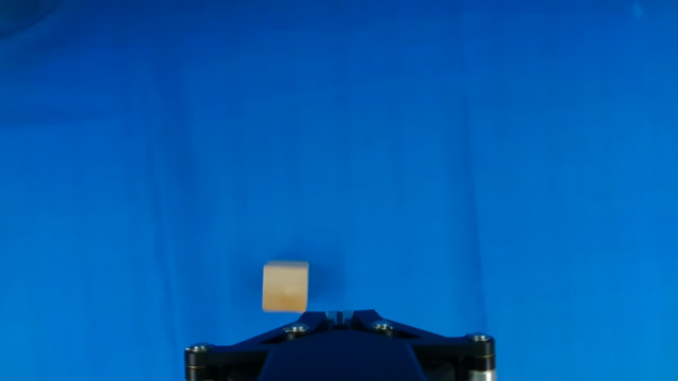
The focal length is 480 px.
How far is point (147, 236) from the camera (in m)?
0.355
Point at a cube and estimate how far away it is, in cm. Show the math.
Location: (286, 274)
Edges: (286, 261), (286, 311)
Apparent size = 311 − 261 = 50 px
Physical size ≈ 3.3 cm
Depth = focal length × physical size / apparent size = 480 × 3.3 / 50 = 31.7 cm
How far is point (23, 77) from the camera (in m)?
0.349
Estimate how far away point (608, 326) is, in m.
0.358
